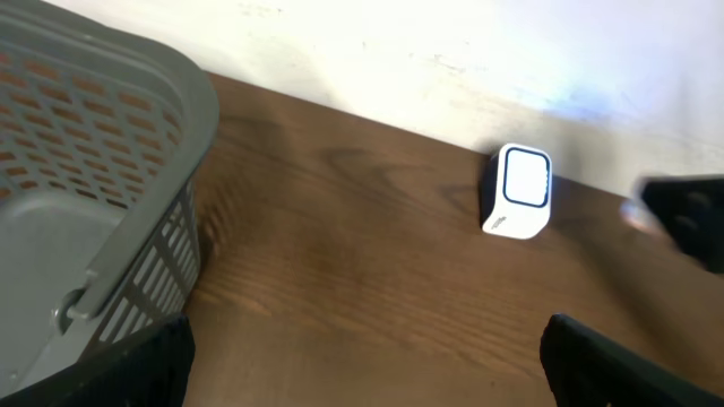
(1) Could you tell me the width of the white barcode scanner? In cm, please. No need to be exact. Return JSON.
Solution: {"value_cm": 10}
(2) Compare the depth of the white barcode scanner and the grey plastic basket; which is closer to the camera? Return JSON.
Solution: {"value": "grey plastic basket"}
